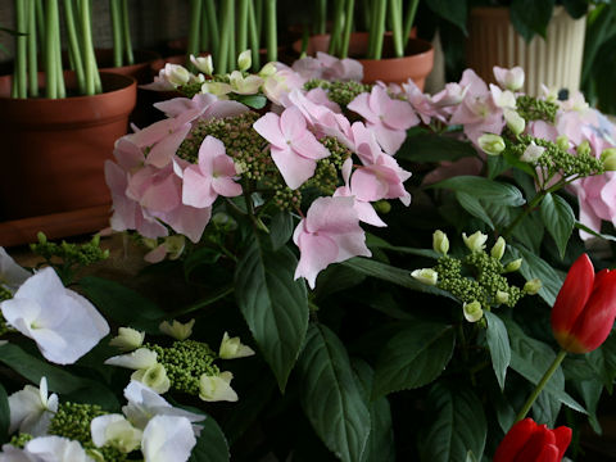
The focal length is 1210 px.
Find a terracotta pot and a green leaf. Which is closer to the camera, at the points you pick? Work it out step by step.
Terracotta pot: pixel (385, 64), depth ≈ 118.4 cm
Green leaf: pixel (272, 303), depth ≈ 80.8 cm
Comparison: 80.8 < 118.4
Closer: green leaf
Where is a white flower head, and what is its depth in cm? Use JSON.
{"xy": [32, 410], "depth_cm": 72.3}
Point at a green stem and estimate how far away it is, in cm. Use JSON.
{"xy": [540, 385], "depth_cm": 82.3}
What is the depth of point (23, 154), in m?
1.032
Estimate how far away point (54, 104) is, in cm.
100.6
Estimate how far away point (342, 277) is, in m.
0.892
